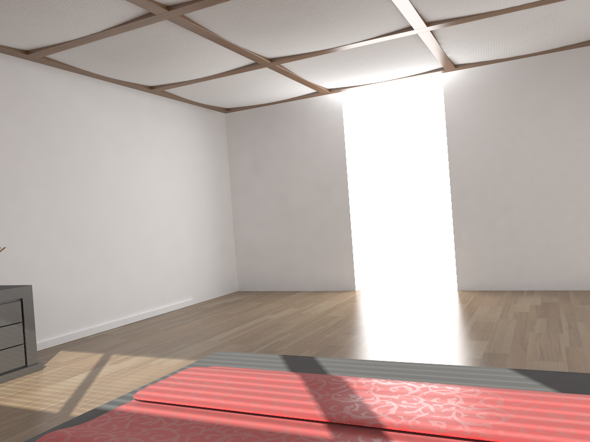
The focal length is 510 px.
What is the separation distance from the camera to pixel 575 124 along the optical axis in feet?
16.9

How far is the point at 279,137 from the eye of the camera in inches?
261

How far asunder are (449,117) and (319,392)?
4.64 m

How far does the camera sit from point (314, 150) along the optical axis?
21.1ft

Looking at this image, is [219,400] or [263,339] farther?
[263,339]

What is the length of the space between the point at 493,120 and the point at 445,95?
0.60 metres

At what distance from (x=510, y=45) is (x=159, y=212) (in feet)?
12.7

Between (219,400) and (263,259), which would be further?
(263,259)

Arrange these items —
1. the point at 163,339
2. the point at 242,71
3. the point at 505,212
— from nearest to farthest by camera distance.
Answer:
the point at 163,339 → the point at 242,71 → the point at 505,212

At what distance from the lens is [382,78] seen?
212 inches

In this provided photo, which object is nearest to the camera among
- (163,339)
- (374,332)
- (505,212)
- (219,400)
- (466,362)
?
(219,400)

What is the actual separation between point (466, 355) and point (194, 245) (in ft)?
12.5

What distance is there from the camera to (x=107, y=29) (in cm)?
360

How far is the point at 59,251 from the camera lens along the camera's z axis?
14.7ft

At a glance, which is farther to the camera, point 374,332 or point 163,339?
point 163,339

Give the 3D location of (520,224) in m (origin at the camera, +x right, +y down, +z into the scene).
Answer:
(2.39, 0.03, 5.41)

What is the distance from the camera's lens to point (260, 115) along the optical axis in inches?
265

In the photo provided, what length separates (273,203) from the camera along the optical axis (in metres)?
6.70

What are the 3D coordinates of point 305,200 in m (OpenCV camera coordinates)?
(0.14, -0.26, 6.50)

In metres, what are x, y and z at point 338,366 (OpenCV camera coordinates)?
(0.18, 0.61, 2.14)

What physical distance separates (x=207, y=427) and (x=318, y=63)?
3848 mm

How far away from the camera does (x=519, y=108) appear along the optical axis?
5.37 meters

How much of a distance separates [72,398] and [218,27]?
265 cm
